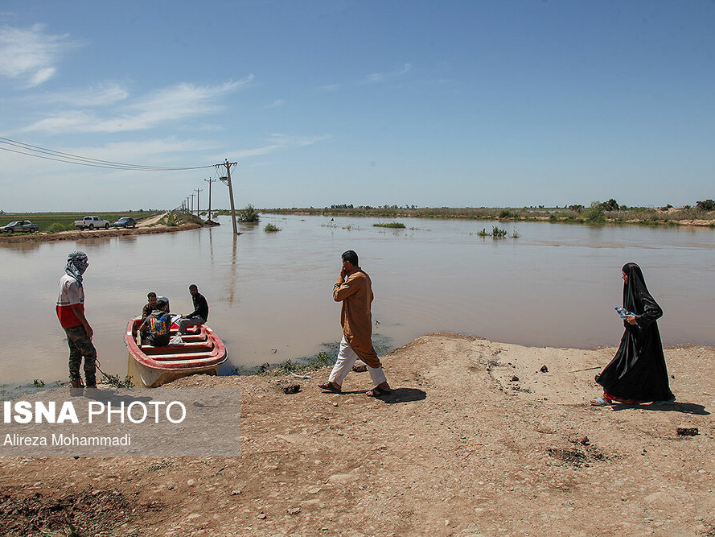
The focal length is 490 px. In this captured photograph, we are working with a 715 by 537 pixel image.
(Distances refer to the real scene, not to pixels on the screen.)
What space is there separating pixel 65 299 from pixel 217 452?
8.89 feet

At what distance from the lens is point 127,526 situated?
122 inches

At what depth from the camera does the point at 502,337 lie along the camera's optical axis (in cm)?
1034

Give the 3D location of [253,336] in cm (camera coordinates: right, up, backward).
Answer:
(-222, -146, -1044)

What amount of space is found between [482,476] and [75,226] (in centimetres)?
5346

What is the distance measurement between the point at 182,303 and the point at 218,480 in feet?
35.6

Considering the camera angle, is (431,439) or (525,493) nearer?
(525,493)

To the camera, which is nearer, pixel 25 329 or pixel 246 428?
pixel 246 428

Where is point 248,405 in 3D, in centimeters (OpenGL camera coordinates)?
(-117, -148, -527)

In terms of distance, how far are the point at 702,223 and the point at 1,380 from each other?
233ft

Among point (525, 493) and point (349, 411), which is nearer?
point (525, 493)

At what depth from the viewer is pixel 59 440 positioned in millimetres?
4290

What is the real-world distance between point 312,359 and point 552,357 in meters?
3.98

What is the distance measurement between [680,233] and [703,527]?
52.5 meters

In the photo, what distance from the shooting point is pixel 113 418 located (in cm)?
483

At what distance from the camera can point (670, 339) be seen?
10141 millimetres

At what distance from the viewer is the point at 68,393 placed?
18.9ft

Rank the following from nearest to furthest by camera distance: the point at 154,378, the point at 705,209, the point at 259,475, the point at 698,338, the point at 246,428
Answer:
the point at 259,475 → the point at 246,428 → the point at 154,378 → the point at 698,338 → the point at 705,209

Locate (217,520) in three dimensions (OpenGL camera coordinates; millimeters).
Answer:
(-901, -1624, -3137)

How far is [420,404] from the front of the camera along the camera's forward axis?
5.30 metres

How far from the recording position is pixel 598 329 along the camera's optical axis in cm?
1100

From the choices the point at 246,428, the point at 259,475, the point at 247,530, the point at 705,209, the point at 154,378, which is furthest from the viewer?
the point at 705,209

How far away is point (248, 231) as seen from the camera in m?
53.9
